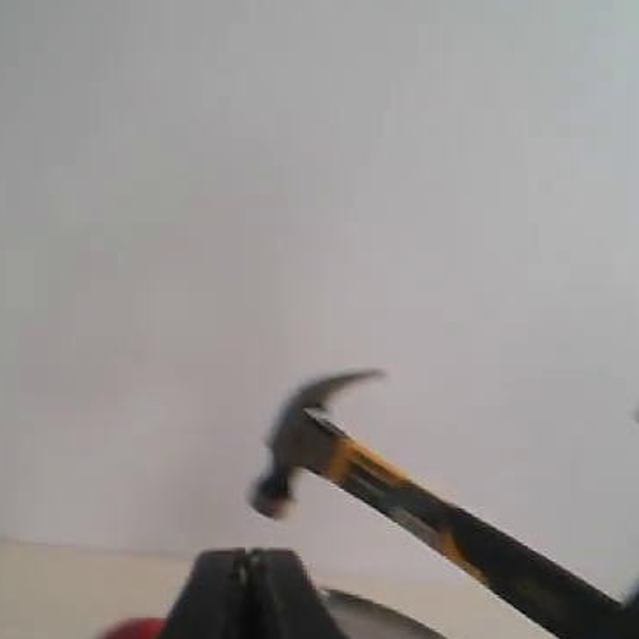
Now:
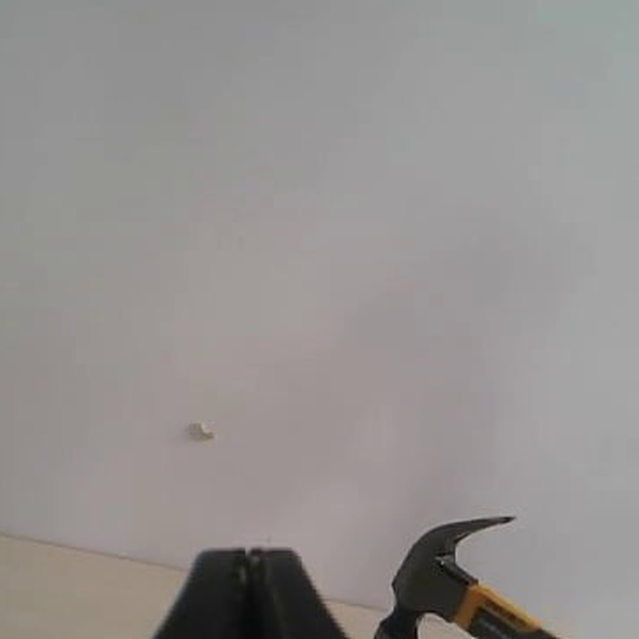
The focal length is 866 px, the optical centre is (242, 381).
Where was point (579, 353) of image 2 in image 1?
[336, 284]
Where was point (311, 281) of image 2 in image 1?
[64, 215]
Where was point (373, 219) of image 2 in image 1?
[126, 149]
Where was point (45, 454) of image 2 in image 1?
out of view
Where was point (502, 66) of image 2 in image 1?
out of view
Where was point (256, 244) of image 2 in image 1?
[0, 175]
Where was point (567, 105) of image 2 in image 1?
[313, 33]
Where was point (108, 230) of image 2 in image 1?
out of view
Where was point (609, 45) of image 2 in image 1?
out of view
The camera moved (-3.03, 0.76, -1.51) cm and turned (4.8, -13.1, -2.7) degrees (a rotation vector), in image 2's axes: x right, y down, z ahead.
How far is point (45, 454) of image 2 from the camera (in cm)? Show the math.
Same point in image 1: out of view, so can't triangulate
Depth by eye ≈ 68.3 cm
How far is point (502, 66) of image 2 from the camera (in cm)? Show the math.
Same point in image 1: out of view, so can't triangulate
Depth by eye ≈ 62.1 cm
